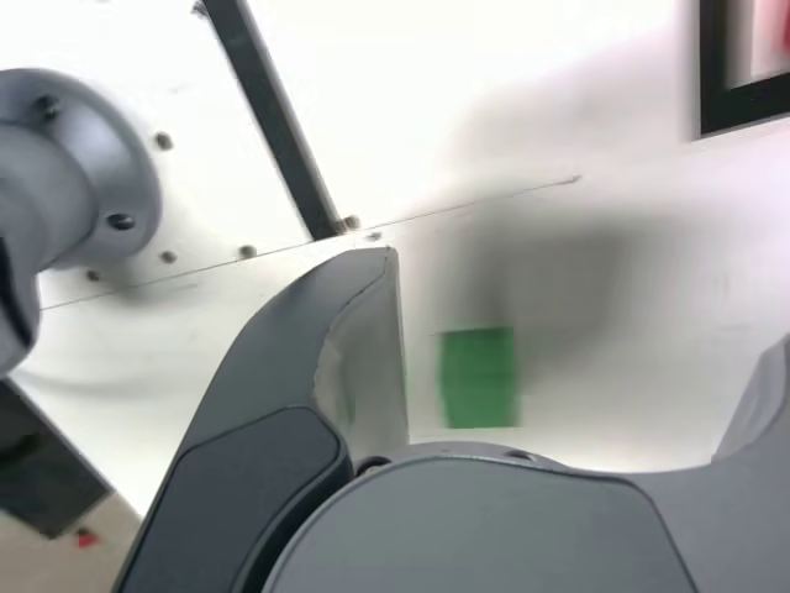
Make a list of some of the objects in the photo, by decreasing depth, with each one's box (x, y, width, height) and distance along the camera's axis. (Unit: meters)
1. red object: [77, 528, 22, 21]; 2.227 m
2. black frame: [204, 0, 135, 240]; 0.212 m
3. black frame: [699, 0, 91, 136]; 0.200 m

